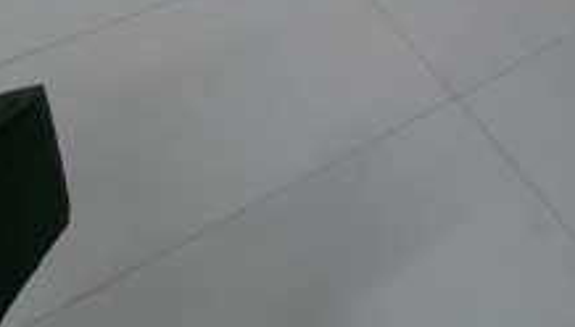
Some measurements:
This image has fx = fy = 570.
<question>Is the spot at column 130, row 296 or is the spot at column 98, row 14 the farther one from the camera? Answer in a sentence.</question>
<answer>The spot at column 98, row 14 is the more distant one.</answer>
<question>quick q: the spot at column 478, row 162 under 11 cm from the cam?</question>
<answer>No.</answer>
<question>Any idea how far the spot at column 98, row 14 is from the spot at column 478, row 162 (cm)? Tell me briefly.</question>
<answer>About 15.6 cm apart.</answer>
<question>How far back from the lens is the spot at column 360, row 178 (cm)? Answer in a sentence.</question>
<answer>The camera is 20.2 cm from the spot at column 360, row 178.</answer>
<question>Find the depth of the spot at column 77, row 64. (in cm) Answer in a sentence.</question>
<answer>The depth is 21.2 cm.</answer>
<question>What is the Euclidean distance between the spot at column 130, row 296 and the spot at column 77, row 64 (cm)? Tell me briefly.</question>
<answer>roughly 9.1 cm</answer>
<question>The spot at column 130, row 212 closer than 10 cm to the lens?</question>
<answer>No.</answer>
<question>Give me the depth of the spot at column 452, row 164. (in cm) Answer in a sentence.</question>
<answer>That's 20.9 cm.</answer>
